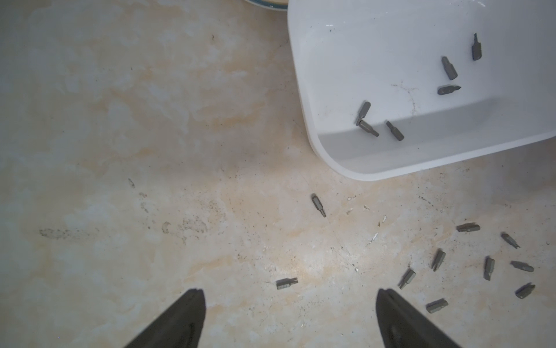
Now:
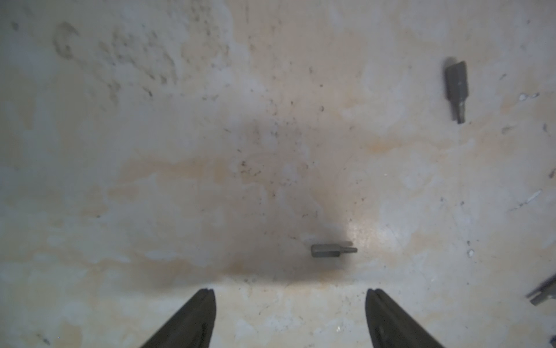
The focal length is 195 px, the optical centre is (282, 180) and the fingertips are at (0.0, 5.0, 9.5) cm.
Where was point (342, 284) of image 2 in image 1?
[297, 300]
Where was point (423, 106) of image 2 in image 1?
[307, 213]
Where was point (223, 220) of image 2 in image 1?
[234, 281]
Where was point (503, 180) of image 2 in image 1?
[357, 232]
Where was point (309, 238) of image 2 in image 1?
[275, 280]
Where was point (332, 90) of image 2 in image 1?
[268, 217]
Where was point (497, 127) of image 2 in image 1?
[344, 212]
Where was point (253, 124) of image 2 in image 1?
[239, 238]
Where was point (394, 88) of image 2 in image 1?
[293, 210]
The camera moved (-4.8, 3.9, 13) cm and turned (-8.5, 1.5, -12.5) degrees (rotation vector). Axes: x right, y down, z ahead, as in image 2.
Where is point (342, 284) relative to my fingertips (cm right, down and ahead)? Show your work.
Same point in image 1: (297, 300)
Lens distortion: small
Without the rotation = (297, 300) rotated by (8.5, -1.5, 12.5) degrees = (270, 263)
Parallax in x = 270 - 342 = -72 px
Pixels from centre = 270 - 282 = -12 px
Depth = (focal length · move right - pixels from centre · move ahead) / parallax = (195 · (-4.8) - (-12) · 13) / (-72) = (-936 - (-156)) / (-72) = -780 / (-72) = 10.8 cm
Right of the camera ≈ 3.3 cm
Down from the camera ≈ 5.3 cm
From the fingertips = (right, down, depth) - fingertips = (3.3, 5.3, 10.8) - (0.0, 5.0, 9.5) = (3.3, 0.3, 1.3) cm
Between the fingers? maybe
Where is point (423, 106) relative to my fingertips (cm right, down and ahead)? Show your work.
Same point in image 1: (307, 213)
Lens distortion: small
Without the rotation = (307, 213) rotated by (8.5, -1.5, 12.5) degrees = (297, 188)
Parallax in x = 297 - 423 = -126 px
Pixels from centre = 297 - 282 = 15 px
Depth = (focal length · move right - pixels from centre · move ahead) / parallax = (195 · (-4.8) - 15 · 13) / (-126) = (-936 - 195) / (-126) = -1131 / (-126) = 9.0 cm
Right of the camera ≈ 6.5 cm
Down from the camera ≈ -3.2 cm
From the fingertips = (right, down, depth) - fingertips = (6.5, -3.2, 9.0) - (0.0, 5.0, 9.5) = (6.5, -8.2, -0.5) cm
Between the fingers? no
